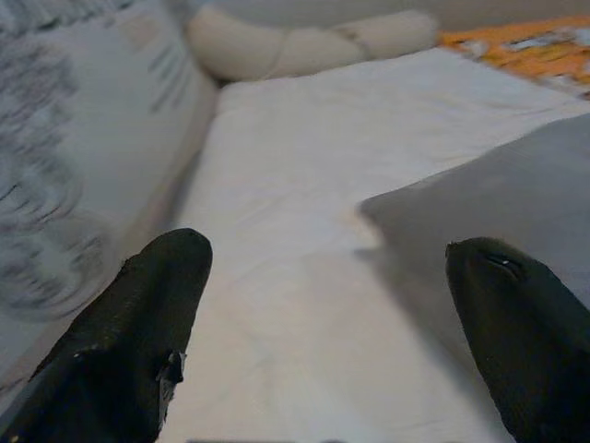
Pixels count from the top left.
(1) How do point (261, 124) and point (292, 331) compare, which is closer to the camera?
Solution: point (292, 331)
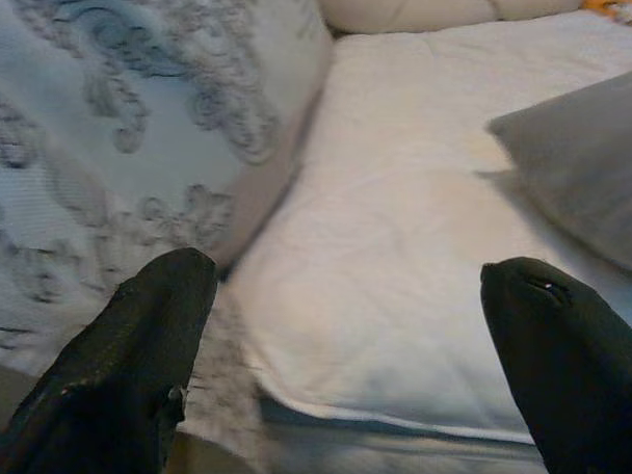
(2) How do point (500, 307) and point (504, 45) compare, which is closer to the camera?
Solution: point (500, 307)
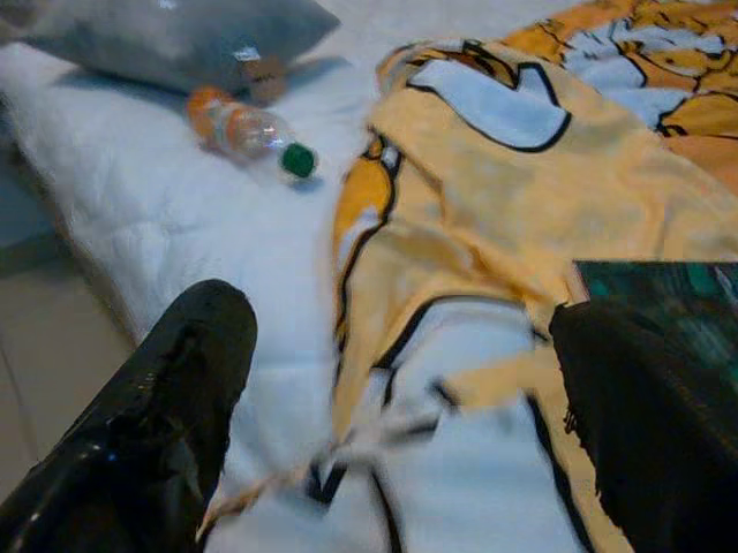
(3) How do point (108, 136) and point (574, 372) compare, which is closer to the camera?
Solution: point (574, 372)
